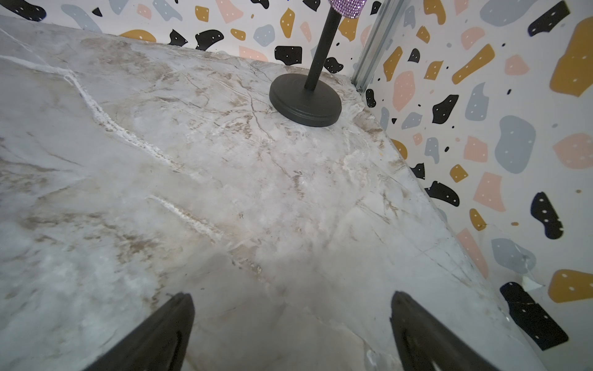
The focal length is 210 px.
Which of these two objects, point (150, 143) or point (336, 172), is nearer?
point (150, 143)

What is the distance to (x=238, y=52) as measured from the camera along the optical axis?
38.6 cm

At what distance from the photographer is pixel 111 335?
11.8cm

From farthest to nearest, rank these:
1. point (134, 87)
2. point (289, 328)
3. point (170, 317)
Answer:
point (134, 87), point (289, 328), point (170, 317)

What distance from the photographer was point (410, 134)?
36.6cm

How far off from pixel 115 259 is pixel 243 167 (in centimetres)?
11.9

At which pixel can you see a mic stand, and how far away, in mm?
[306, 100], 297 mm

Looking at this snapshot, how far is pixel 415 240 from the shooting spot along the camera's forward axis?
214mm

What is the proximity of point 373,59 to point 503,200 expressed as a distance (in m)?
0.320

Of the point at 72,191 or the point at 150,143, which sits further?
the point at 150,143

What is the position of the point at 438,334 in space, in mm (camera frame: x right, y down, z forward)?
(48, 46, 68)

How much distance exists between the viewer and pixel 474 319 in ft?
0.585

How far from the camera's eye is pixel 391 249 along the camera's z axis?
20.0 cm

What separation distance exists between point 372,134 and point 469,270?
0.195 metres

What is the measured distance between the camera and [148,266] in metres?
0.142

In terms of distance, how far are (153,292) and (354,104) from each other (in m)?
0.357

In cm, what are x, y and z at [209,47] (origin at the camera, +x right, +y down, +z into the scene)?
(-14.7, -22.8, 37.2)

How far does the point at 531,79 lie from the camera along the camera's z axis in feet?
0.759
